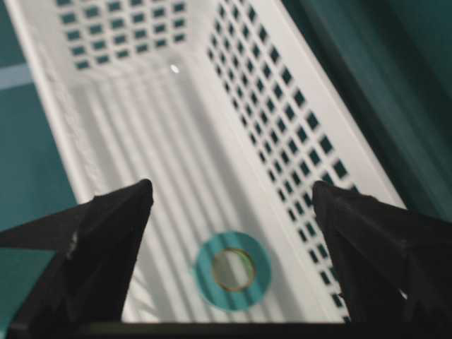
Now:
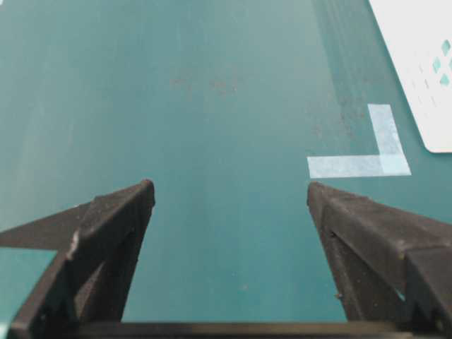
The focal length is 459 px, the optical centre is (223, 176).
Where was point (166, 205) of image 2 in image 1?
out of view
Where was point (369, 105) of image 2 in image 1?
out of view
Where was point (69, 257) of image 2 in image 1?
on the gripper
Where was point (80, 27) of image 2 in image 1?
out of view
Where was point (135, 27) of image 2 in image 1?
out of view
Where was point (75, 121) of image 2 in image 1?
out of view
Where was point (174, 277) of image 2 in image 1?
out of view
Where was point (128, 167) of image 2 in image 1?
out of view
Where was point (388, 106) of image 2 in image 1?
out of view
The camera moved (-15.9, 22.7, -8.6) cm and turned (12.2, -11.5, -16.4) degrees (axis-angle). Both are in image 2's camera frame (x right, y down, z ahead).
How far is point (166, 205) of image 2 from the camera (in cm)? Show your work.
Match in image 1: out of view, so can't triangulate
Depth ≈ 29.7 cm
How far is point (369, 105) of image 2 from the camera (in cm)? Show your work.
Match in image 1: out of view, so can't triangulate
Depth ≈ 35.9 cm
